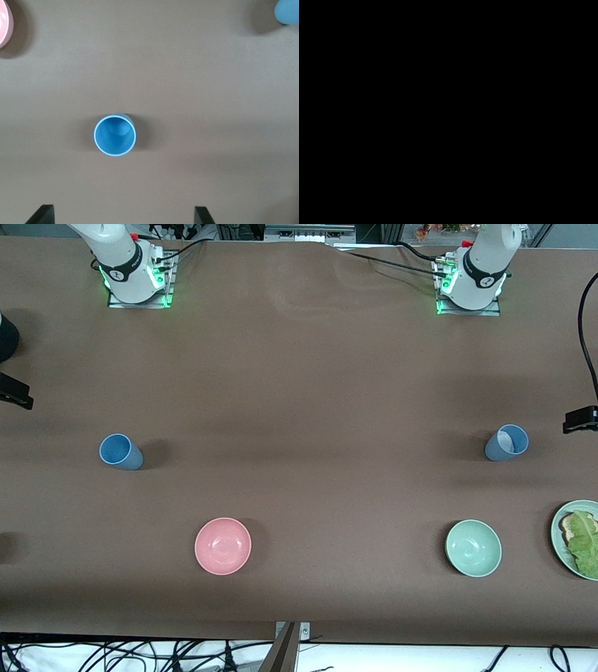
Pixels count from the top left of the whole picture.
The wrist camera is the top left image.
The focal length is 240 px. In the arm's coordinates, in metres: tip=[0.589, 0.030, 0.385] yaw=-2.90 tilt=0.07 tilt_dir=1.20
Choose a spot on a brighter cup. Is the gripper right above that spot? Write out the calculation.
Brighter cup: at (115, 134)
Spot straight below the gripper: (142, 122)
Offset right in the image ≈ -0.063 m
Offset up in the image ≈ -0.028 m
Image right, in the arm's axes = (cos(yaw), sin(yaw)) = (cos(-2.90), sin(-2.90)) = (-0.971, -0.239)
Image up, in the arm's axes = (-sin(yaw), cos(yaw)) = (0.239, -0.971)
Move = offset right × image right + offset up × image up = -0.063 × (-0.971, -0.239) + (-0.028) × (0.239, -0.971) = (0.054, 0.042) m
Goal = tip + move = (0.589, 0.030) + (0.054, 0.042) = (0.643, 0.072) m
Distance to move = √(0.054² + 0.042²) = 0.068 m
Lined up (within 0.02 m)? 0.068 ≥ 0.02, so no
